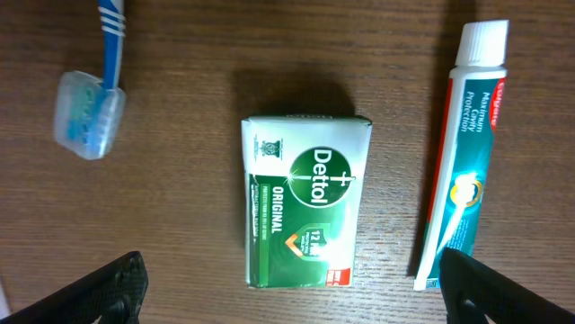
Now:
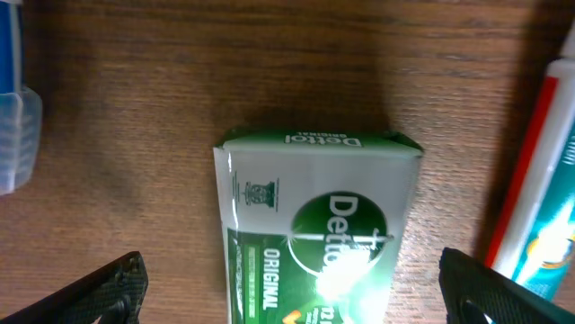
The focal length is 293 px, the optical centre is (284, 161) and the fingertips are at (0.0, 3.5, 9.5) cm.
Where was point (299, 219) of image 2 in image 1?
[295, 165]
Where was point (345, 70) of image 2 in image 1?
[323, 75]
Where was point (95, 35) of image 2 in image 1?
[164, 54]
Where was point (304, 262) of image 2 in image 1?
[299, 196]
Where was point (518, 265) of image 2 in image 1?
[446, 206]
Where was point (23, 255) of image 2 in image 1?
[95, 211]
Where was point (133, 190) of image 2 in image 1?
[179, 160]
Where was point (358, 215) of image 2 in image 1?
[332, 162]
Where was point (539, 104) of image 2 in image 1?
[446, 96]
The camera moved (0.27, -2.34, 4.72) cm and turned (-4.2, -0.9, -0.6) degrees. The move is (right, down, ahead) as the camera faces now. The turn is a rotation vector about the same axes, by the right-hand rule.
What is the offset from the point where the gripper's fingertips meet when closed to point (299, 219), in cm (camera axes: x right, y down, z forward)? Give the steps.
Same point in image 1: (295, 165)
Lens distortion: small
Without the rotation = (295, 165) rotated by (4.2, 0.9, 0.6) degrees = (300, 144)
Shift in y = 144 − 219 = -75 px
Pixels from centre = 144 − 161 = -17 px
Depth = (focal length × move down − pixels from centre × move ahead) / shift = (293 × (-2.34) − (-17) × 4.72) / (-75) = (-685.62 − (-80.24)) / (-75) = -605.38 / (-75) = 8.1 cm
Right of the camera = (x − centre x) × depth / focal length = (299 − 284) × 8.1 / 293 = 0.4 cm
Down from the camera = (y − centre y) × depth / focal length = (219 − 161) × 8.1 / 293 = 1.6 cm
Offset = (right, down, depth) − fingertips = (0.4, 1.6, 8.1) − (0.0, 3.5, 9.5) = (0.4, -1.9, -1.4) cm
Would the fingertips close on that exact spot? no
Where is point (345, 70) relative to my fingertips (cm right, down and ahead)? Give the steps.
Same point in image 1: (323, 75)
Lens distortion: small
Without the rotation = (323, 75) rotated by (4.2, 0.9, 0.6) degrees = (330, 51)
Shift in y = 51 − 70 = -19 px
Pixels from centre = 51 − 161 = -110 px
Depth = (focal length × move down − pixels from centre × move ahead) / shift = (293 × (-2.34) − (-110) × 4.72) / (-19) = (-685.62 − (-519.2)) / (-19) = -166.42 / (-19) = 8.8 cm
Right of the camera = (x − centre x) × depth / focal length = (345 − 284) × 8.8 / 293 = 1.8 cm
Down from the camera = (y − centre y) × depth / focal length = (70 − 161) × 8.8 / 293 = -2.7 cm
Offset = (right, down, depth) − fingertips = (1.8, -2.7, 8.8) − (0.0, 3.5, 9.5) = (1.8, -6.2, -0.7) cm
Would the fingertips close on that exact spot? no
